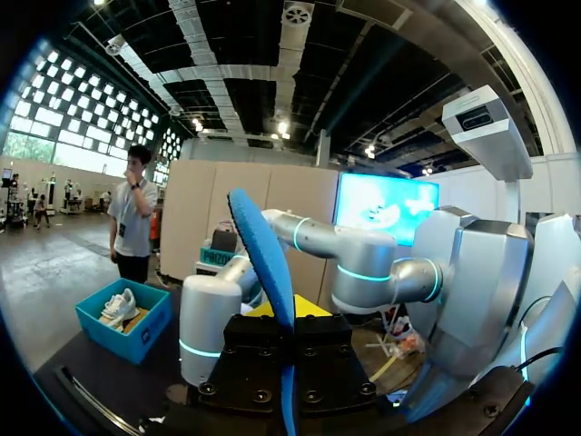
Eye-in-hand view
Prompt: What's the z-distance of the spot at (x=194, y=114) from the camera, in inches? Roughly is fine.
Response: 232 inches

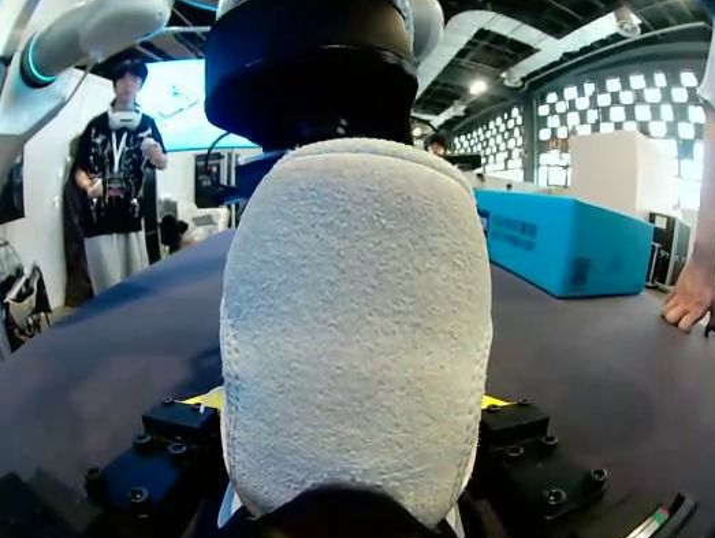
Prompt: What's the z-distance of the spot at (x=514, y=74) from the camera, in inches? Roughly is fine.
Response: 174 inches

